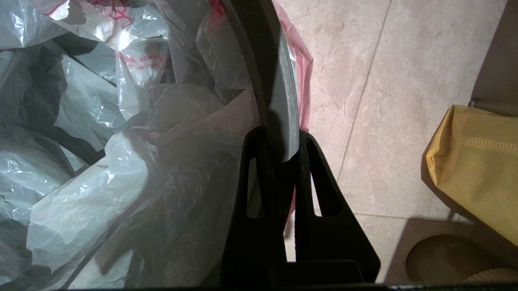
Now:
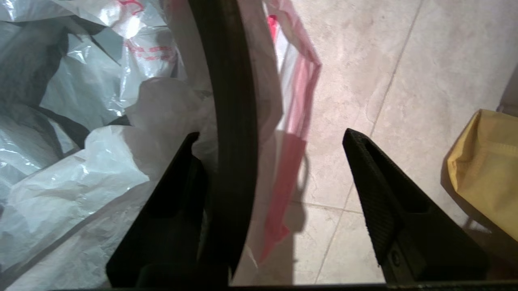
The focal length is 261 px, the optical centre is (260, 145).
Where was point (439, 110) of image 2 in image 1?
[414, 108]
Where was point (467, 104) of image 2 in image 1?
[440, 101]
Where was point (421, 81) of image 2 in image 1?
[394, 81]
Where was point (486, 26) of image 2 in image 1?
[451, 25]
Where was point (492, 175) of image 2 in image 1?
[467, 168]
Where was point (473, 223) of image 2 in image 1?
[455, 215]
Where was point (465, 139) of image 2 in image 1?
[441, 134]
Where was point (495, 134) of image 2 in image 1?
[467, 129]
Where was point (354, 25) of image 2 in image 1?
[326, 30]
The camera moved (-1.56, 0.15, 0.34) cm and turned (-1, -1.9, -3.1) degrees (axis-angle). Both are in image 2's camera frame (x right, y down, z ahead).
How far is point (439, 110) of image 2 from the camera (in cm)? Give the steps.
In image 1: (414, 108)
Lens distortion: small
Corrected for the turn = (414, 108) rotated by (1, 1.9, 3.1) degrees = (428, 111)
Shift in x = 428 − 439 = -11 px
Pixels from centre = 428 − 260 = 168 px
Depth = (focal length × move right − pixels from centre × move ahead) / shift = (261 × (-1.56) − 168 × 0.34) / (-11) = (-407.16 − 57.12) / (-11) = -464.28 / (-11) = 42.2 cm
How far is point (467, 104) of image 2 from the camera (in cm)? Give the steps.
In image 1: (440, 101)
Lens distortion: small
Corrected for the turn = (440, 101) rotated by (1, 1.9, 3.1) degrees = (456, 105)
Shift in x = 456 − 467 = -11 px
Pixels from centre = 456 − 260 = 196 px
Depth = (focal length × move right − pixels from centre × move ahead) / shift = (261 × (-1.56) − 196 × 0.34) / (-11) = (-407.16 − 66.64) / (-11) = -473.8 / (-11) = 43.1 cm
